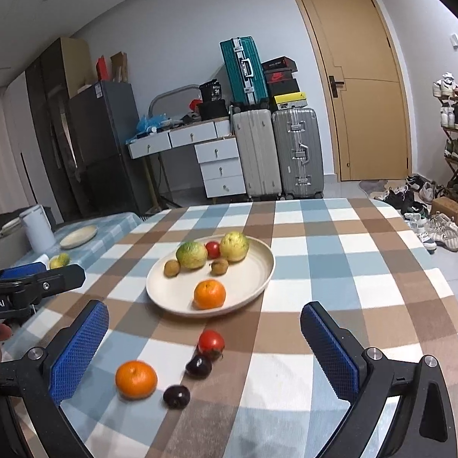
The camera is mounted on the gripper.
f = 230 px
Q1. Is `depth(the red tomato at (212, 249)) - depth(the dark plum)` positive or negative?
A1. positive

Q2. Flicking between left and right images of a stereo camera here, which would appear to jump more: the dark plum or the red tomato at (212, 249)?
A2. the dark plum

